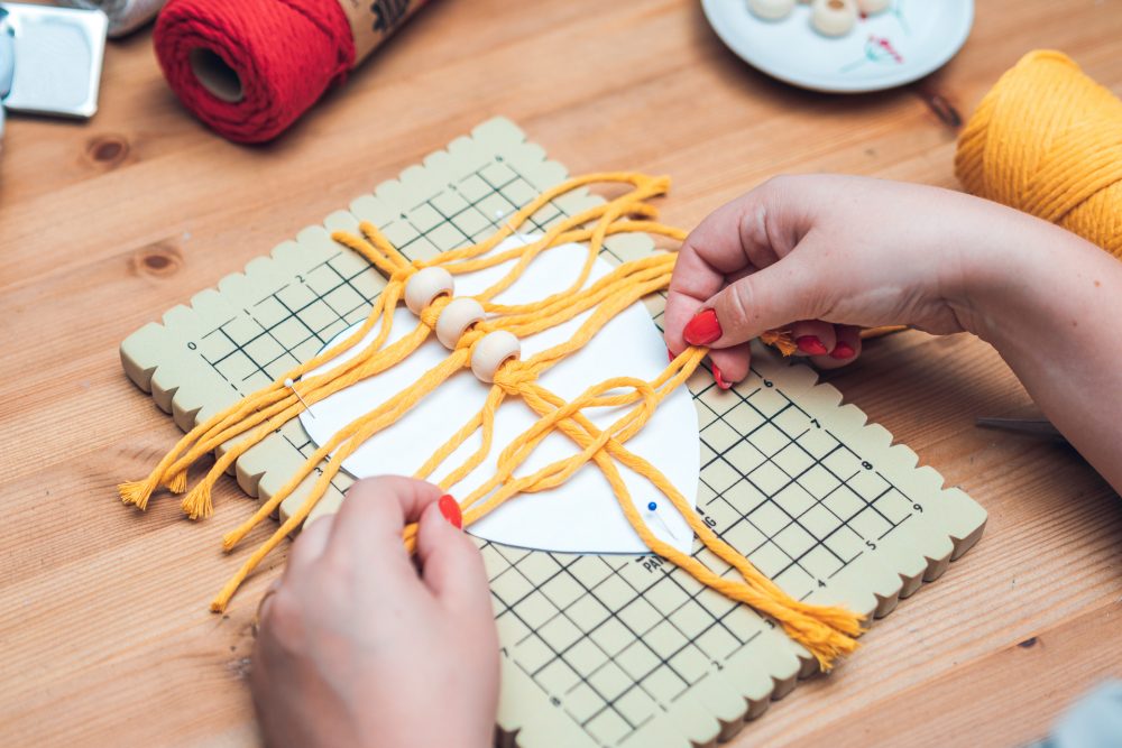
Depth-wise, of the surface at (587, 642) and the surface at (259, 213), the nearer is the surface at (587, 642).
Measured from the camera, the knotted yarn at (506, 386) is sixty-one centimetres away.
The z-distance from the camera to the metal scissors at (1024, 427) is sixty-three centimetres.
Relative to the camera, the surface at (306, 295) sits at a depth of sixty-five centimetres.
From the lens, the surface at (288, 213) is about sixty-nine centimetres away.
